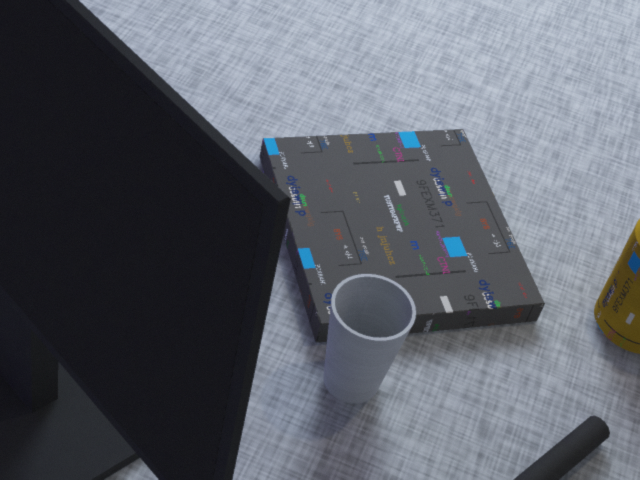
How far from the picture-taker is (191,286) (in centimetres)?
66.9

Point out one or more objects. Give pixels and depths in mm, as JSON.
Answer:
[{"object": "cup", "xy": [370, 316], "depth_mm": 1067}]

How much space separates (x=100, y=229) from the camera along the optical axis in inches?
28.66

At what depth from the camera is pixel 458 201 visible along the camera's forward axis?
1.233 metres

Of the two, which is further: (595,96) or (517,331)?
(595,96)

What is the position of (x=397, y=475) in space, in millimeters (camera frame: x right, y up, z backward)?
(66, -200, -1029)

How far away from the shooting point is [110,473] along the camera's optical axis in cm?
97.9

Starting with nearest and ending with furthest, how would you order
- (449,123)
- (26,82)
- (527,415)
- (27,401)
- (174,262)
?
(174,262)
(26,82)
(27,401)
(527,415)
(449,123)

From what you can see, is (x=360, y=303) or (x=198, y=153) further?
(x=360, y=303)

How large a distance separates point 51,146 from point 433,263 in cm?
51.9

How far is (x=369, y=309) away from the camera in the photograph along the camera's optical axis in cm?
106.2

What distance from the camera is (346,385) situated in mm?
1052

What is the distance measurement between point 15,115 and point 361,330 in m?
0.427

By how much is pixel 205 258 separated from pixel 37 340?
0.340 meters

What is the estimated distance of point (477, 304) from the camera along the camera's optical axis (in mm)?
1140

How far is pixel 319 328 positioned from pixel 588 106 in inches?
20.15

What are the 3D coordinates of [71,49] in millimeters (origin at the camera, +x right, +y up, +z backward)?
(-136, 104, -661)

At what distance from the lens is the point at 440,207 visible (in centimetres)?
122.2
